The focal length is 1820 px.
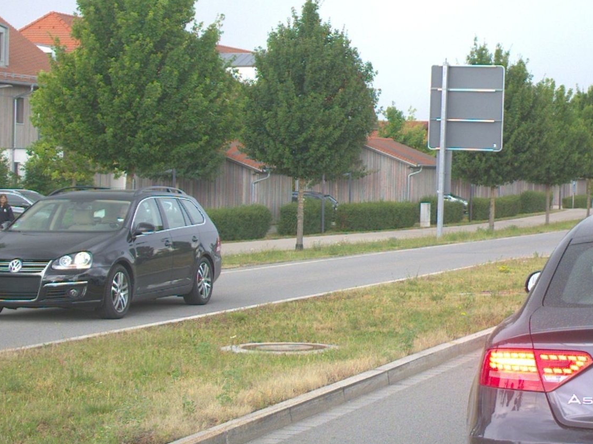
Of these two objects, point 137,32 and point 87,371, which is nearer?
point 87,371

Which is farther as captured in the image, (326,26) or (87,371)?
(326,26)

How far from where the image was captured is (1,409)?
11214 mm

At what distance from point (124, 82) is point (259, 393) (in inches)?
1082

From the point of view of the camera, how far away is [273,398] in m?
11.4

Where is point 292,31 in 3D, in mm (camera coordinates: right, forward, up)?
(-108, 50166, 5244)

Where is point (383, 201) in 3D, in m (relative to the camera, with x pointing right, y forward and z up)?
(3.70, 76.71, 0.86)

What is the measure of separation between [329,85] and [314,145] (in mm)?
1713

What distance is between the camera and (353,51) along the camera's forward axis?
163 ft

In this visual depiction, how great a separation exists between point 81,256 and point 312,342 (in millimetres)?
3884

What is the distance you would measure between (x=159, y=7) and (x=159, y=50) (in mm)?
900

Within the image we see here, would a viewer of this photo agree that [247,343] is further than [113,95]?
No

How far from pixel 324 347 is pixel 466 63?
4523 cm

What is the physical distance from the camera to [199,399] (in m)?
11.6

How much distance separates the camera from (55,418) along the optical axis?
35.9 feet

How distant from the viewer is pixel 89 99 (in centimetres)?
3801

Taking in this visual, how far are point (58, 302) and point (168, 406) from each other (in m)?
8.47

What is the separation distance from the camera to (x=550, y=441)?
6.21 m

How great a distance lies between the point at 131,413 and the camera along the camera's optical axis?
11159 mm

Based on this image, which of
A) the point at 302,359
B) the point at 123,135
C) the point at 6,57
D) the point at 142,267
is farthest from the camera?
the point at 6,57

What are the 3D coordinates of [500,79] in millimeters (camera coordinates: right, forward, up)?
(6794, 60258, 4723)

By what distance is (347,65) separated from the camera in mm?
49880

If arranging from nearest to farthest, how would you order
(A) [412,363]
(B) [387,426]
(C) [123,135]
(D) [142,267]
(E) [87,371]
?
(B) [387,426]
(E) [87,371]
(A) [412,363]
(D) [142,267]
(C) [123,135]
